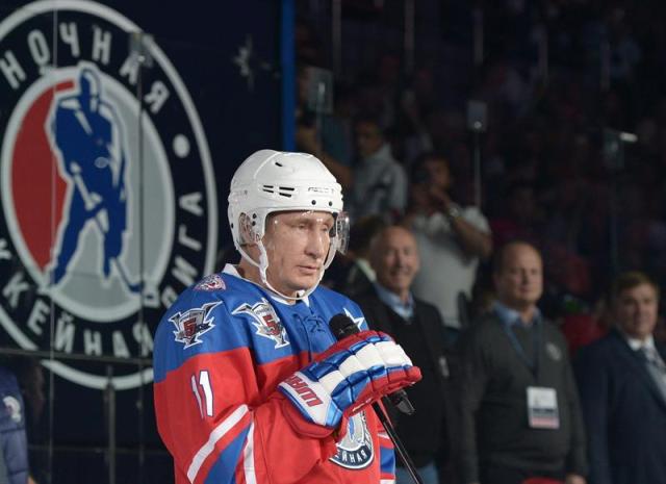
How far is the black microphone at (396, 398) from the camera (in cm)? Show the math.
Opposite edges: (333, 316), (412, 414)
Real size across the view ≈ 25.2 cm
Apparent size = √((412 - 333)² + (414 - 316)²) = 126 px
Focal length ≈ 2560 px
Depth = focal length × real size / apparent size = 2560 × 25.2 / 126 = 512.0 cm
